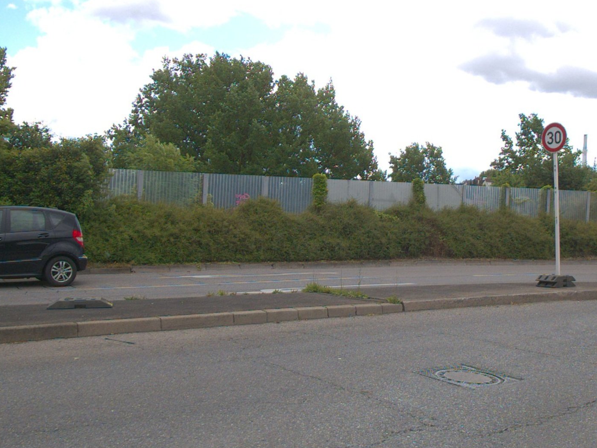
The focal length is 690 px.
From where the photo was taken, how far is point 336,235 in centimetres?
2201

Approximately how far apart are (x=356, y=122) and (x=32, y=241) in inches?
1277

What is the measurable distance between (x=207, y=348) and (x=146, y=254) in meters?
11.4

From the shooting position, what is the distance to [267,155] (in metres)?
41.9

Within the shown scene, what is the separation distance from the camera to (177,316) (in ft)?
29.5

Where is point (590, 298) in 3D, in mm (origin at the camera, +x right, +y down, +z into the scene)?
(5595, 1362, 12990)

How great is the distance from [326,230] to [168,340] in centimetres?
1409

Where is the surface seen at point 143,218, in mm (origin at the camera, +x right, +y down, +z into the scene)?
(-4322, -151, 19662)

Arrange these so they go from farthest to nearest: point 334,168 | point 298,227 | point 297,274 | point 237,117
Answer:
point 334,168
point 237,117
point 298,227
point 297,274

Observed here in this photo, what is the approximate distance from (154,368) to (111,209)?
1280 cm

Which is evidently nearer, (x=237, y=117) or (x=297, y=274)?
(x=297, y=274)

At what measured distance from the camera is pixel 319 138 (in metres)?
44.2

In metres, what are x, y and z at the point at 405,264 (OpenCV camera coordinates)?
(3.44, 1.24, 22.04)

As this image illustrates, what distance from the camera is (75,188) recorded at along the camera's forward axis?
731 inches

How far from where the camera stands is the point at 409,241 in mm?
22899

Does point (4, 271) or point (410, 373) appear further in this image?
point (4, 271)

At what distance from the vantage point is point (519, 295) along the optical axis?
39.7ft

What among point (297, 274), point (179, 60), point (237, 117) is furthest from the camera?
point (179, 60)

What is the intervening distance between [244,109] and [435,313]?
33.3 m

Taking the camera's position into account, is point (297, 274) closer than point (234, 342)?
No

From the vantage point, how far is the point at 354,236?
22196 millimetres

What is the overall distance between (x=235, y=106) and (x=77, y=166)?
80.0ft

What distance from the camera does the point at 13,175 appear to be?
18.6 meters
